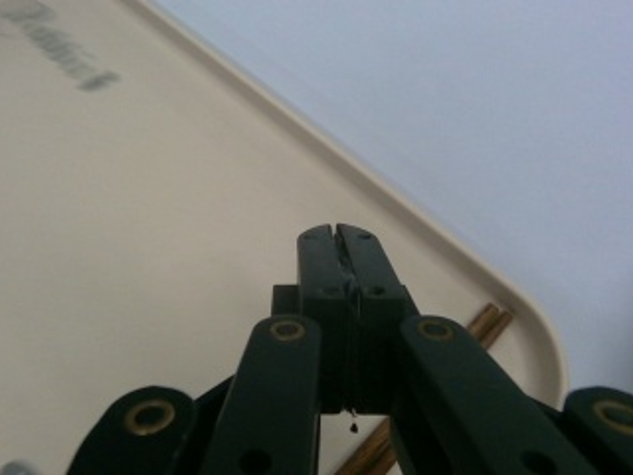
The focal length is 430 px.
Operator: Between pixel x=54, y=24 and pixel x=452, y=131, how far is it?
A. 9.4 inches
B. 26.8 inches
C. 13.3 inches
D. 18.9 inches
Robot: A
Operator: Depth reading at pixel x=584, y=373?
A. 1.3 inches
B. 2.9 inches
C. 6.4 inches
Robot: C
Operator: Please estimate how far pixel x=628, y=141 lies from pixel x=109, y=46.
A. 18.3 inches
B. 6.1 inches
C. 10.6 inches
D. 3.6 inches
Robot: C
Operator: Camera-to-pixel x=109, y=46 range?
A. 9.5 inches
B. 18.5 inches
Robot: A
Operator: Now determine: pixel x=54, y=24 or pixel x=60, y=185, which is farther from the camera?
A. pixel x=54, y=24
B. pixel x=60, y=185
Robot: A
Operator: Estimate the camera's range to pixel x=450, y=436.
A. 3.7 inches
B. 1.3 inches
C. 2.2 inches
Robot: C
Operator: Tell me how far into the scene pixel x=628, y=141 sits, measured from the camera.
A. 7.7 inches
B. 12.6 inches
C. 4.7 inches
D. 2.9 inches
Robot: A
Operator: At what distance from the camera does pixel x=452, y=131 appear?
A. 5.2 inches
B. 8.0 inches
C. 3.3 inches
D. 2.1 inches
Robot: B
